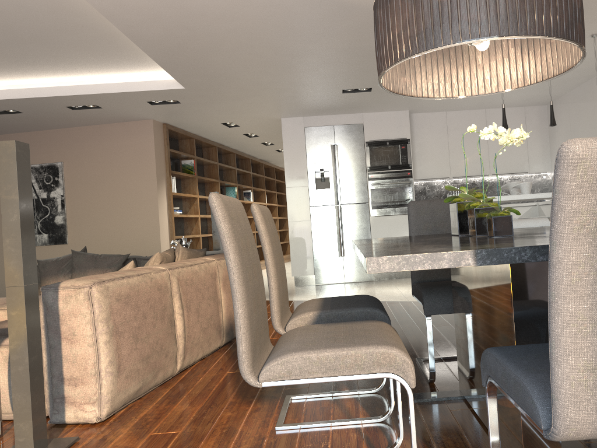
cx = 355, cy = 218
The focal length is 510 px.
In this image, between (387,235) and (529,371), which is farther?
(387,235)

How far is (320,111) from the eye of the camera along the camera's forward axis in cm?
735

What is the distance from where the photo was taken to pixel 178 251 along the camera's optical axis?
382 cm

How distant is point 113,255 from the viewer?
14.9ft

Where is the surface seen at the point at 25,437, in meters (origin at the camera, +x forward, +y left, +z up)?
(2.02, 1.30, -0.86)

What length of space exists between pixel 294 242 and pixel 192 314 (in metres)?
4.35

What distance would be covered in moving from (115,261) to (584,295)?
4.39 meters

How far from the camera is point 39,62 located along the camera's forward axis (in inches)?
203

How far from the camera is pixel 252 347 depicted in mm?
1502

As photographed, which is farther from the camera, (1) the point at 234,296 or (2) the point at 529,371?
(1) the point at 234,296

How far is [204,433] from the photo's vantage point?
2.18 metres

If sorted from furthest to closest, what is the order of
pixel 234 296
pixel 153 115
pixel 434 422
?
pixel 153 115 > pixel 434 422 > pixel 234 296

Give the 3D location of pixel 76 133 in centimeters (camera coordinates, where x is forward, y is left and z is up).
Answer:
(727, 395, 121)

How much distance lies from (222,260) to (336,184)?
3.96 m

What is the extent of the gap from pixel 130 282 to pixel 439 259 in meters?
1.99

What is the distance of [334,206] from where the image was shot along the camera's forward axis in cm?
760

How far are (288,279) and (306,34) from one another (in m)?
5.16

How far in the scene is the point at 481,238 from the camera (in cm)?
187

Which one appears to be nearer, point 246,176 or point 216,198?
point 216,198

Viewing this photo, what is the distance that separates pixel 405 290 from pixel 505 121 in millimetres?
2428

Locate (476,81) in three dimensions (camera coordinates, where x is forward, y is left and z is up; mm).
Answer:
(2213, -526, 591)

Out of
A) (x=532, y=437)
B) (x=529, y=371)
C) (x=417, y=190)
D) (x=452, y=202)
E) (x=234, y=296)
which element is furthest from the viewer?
(x=417, y=190)

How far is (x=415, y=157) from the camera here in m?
7.90
